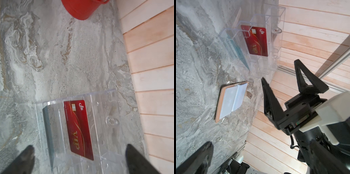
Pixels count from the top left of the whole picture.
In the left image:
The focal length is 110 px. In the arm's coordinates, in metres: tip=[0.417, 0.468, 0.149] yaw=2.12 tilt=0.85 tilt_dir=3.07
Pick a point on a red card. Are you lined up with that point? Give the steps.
Red card: pixel (79, 127)
Going straight down, the gripper lands at: (40, 129)
Error right in the image ≈ 0.044 m
Error up in the image ≈ 0.007 m
Image right, in the arm's axes = (cos(yaw), sin(yaw)) = (cos(2.12), sin(2.12)) = (-0.522, 0.853)
Image up, in the arm's axes = (-sin(yaw), cos(yaw)) = (-0.853, -0.522)
Move = error right * image right + error up * image up = 0.044 * (-0.522, 0.853) + 0.007 * (-0.853, -0.522) = (-0.029, 0.034) m
New position = tip + move = (0.417, 0.468) + (-0.029, 0.034) = (0.388, 0.502) m
Distance to move = sqrt((-0.029)^2 + 0.034^2) = 0.045 m
Lined up (within 0.02 m)? 0.045 >= 0.02, so no
